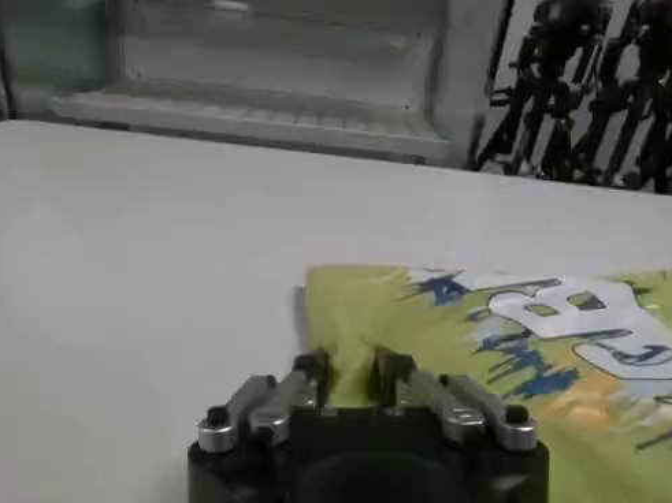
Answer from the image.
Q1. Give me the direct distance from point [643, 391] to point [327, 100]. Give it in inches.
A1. about 47.4 in

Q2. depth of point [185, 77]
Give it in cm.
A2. about 130.7 cm

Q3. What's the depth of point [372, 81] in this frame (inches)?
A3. about 52.1 in

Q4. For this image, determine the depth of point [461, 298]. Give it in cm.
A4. about 28.6 cm

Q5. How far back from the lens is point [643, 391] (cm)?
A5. about 23.2 cm

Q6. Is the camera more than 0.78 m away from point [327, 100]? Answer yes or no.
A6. yes

